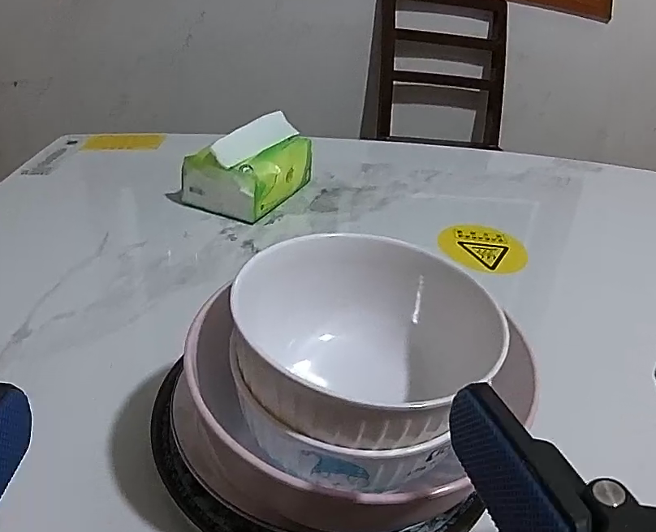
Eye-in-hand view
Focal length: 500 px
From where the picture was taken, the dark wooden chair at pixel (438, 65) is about 122.3 cm away.
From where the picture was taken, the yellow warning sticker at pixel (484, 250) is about 50.3 cm away.
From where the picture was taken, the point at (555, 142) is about 136.6 cm away.
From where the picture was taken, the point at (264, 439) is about 18.4 cm away.
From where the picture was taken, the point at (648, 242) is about 54.7 cm away.
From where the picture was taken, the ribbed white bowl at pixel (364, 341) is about 25.2 cm away.
